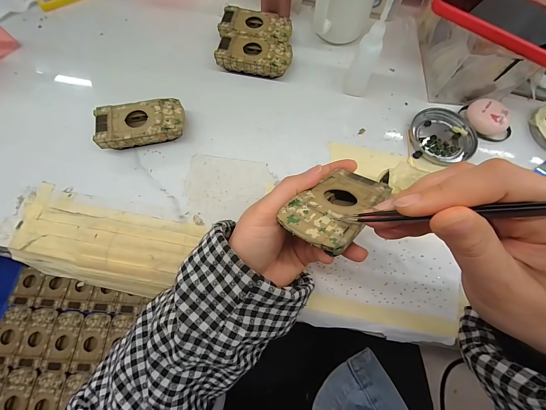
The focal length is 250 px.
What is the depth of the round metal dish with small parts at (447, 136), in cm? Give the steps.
Edge pixels: (408, 136), (477, 136)
Actual span ≈ 8.7 cm
Span in the image = 477 − 408 = 69 px
Depth = focal length × actual span ÷ span in the image = 250 × 8.7 ÷ 69 = 31.5 cm
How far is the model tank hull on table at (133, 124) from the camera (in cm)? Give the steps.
Edge pixels: (94, 130), (185, 117)
Actual span ≈ 10.8 cm
Span in the image = √((185 − 94)² + (130 − 117)²) = 92 px
Depth = focal length × actual span ÷ span in the image = 250 × 10.8 ÷ 92 = 29.3 cm
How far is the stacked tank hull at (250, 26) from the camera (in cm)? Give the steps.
Edge pixels: (218, 23), (292, 30)
Actual span ≈ 10.4 cm
Span in the image = √((292 − 218)² + (30 − 23)²) = 74 px
Depth = focal length × actual span ÷ span in the image = 250 × 10.4 ÷ 74 = 35.1 cm
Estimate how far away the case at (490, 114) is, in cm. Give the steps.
Edge pixels: (466, 116), (509, 116)
Actual span ≈ 5.4 cm
Span in the image = 509 − 466 = 43 px
Depth = focal length × actual span ÷ span in the image = 250 × 5.4 ÷ 43 = 31.4 cm
